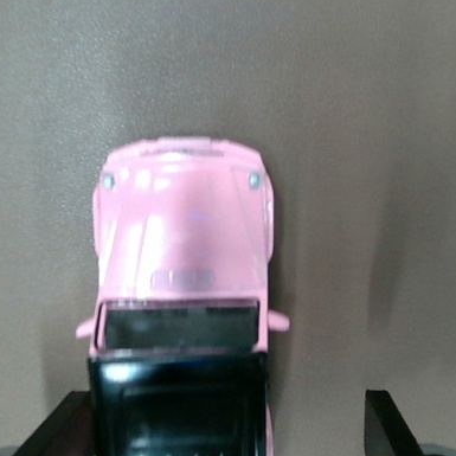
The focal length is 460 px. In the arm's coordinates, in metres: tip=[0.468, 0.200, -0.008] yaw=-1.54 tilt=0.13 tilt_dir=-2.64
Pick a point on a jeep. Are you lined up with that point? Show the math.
Jeep: at (182, 256)
Spot straight below the gripper: (230, 399)
Error right in the image ≈ -0.011 m
Error up in the image ≈ 0.059 m
Image right, in the arm's axes = (cos(yaw), sin(yaw)) = (cos(-1.54), sin(-1.54)) = (0.031, -1.000)
Image up, in the arm's axes = (-sin(yaw), cos(yaw)) = (1.000, 0.031)
Move = error right · image right + error up · image up = -0.011 · (0.031, -1.000) + 0.059 · (1.000, 0.031) = (0.059, 0.013) m
Target = tip + move = (0.468, 0.200) + (0.059, 0.013) = (0.527, 0.213) m
Length of the move = √(0.059² + 0.013²) = 0.060 m
Lined up (within 0.02 m)? 0.060 ≥ 0.02, so no
